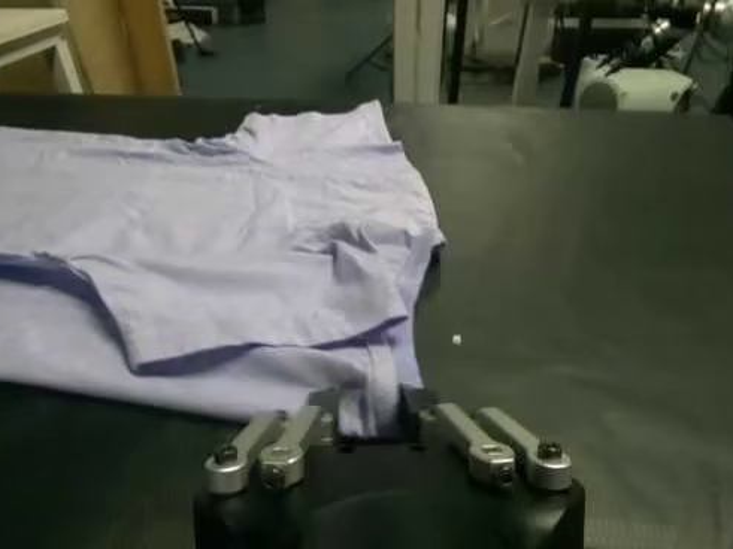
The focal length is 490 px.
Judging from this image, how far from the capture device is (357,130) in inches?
19.56

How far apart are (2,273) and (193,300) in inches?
5.36

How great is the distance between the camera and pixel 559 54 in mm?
3109

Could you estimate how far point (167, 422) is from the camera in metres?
0.241

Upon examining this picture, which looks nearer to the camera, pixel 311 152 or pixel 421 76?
pixel 311 152

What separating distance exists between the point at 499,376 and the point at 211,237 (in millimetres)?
213

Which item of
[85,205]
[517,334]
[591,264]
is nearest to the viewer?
[517,334]

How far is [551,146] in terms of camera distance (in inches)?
18.80

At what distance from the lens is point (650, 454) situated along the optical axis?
0.223 metres

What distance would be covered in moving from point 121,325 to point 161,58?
83.02 inches

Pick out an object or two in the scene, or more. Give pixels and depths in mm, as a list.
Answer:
- shirt [167, 254]: 322 mm

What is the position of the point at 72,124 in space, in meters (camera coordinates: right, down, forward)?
(-0.328, -0.167, 0.534)

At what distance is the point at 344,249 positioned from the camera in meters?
0.302

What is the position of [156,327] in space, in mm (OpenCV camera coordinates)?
(-115, 29, 263)

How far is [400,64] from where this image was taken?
119.3 cm

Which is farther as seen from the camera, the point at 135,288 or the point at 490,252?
the point at 490,252

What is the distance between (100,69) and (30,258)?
81.34 inches

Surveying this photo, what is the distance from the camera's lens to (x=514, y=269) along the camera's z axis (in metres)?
0.329
